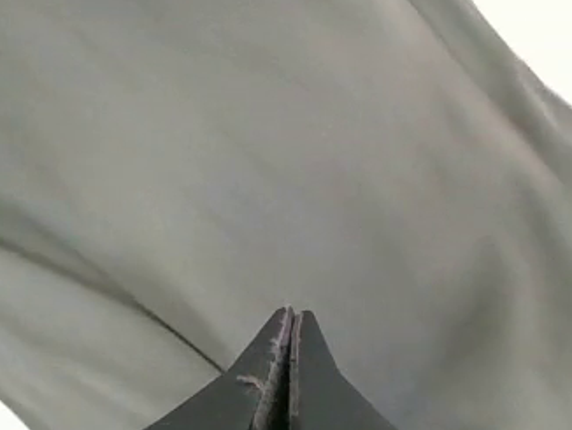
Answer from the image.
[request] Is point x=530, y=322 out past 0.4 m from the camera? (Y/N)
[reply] N
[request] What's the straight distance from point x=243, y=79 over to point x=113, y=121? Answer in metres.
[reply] approximately 0.046 m
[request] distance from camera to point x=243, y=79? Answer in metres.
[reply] approximately 0.241 m
